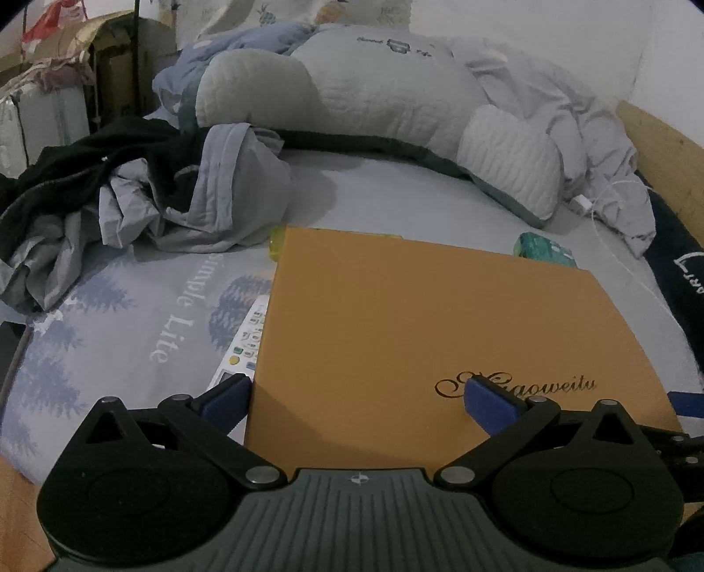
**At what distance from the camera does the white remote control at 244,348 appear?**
30 cm

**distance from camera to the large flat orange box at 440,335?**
17 cm

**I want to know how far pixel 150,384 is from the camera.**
26 cm

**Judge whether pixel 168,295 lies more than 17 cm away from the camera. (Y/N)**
Y

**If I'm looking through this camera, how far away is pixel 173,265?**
37 cm

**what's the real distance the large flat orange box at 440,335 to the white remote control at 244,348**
20 cm

